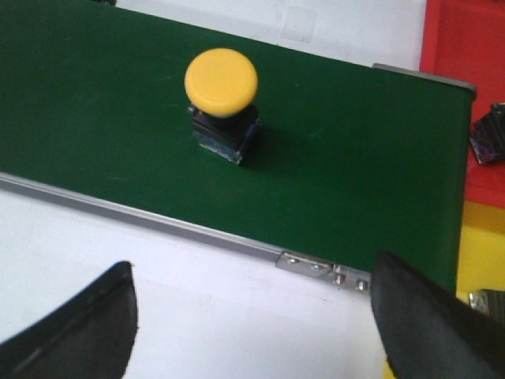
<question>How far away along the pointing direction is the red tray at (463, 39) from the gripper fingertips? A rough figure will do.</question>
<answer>31 cm</answer>
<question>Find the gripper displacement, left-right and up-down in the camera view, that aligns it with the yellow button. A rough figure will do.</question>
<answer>2 cm to the left and 5 cm up</answer>
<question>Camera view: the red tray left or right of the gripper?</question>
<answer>right</answer>
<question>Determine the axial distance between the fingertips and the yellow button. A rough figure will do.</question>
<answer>10 cm</answer>
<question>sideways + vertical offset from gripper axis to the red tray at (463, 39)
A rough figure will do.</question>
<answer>21 cm to the right and 7 cm up</answer>
